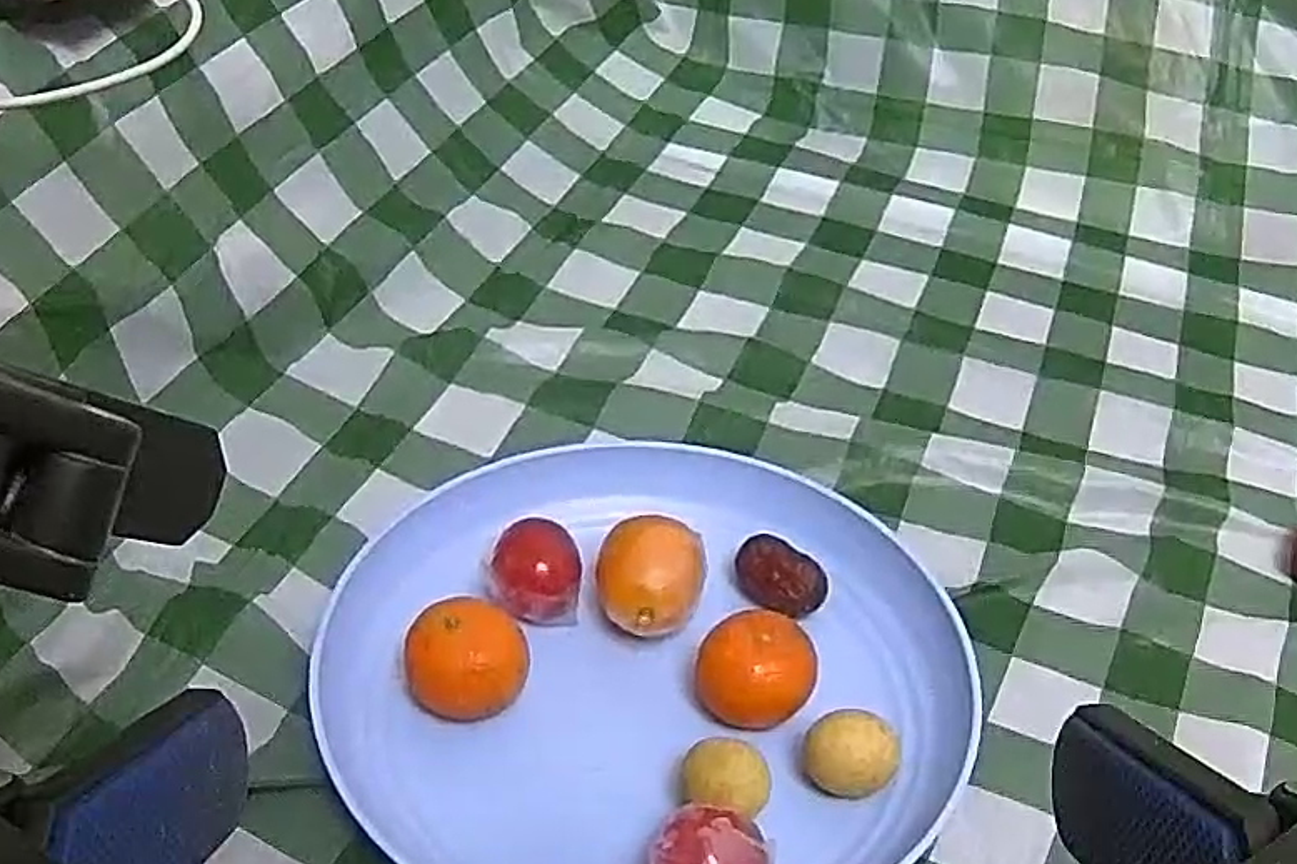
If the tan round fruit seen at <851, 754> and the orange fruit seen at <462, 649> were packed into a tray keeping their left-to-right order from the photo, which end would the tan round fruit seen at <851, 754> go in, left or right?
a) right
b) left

a

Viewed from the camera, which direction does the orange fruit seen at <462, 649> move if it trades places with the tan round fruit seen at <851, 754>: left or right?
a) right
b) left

a

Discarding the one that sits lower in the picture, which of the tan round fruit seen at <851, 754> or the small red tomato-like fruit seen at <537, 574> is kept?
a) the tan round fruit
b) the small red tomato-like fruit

b

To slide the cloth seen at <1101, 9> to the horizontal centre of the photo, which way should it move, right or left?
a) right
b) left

b

